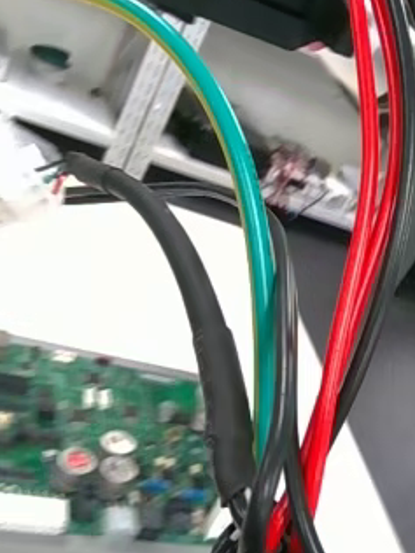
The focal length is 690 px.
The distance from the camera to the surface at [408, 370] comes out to 2.547 m.
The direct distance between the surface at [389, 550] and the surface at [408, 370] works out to 1.986 m.
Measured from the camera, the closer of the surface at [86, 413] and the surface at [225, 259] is the surface at [86, 413].
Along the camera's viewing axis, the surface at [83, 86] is 3.028 m out.
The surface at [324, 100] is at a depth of 3.175 m.
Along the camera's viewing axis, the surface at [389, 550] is 0.651 m out.
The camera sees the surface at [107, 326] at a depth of 0.777 m.
